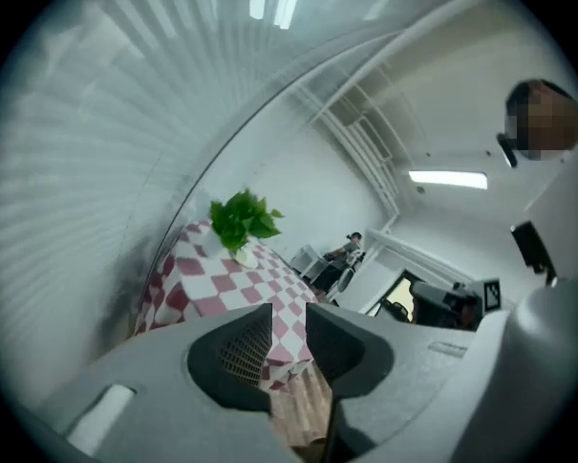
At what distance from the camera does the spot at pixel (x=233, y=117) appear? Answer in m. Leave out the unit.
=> 0.302
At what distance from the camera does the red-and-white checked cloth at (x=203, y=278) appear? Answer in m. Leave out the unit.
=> 0.364
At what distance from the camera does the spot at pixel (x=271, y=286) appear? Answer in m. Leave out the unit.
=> 0.605
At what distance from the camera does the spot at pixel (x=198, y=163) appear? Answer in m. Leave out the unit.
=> 0.329
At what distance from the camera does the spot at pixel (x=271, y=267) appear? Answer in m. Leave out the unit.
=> 0.776
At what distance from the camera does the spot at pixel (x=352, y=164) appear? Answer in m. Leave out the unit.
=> 2.909
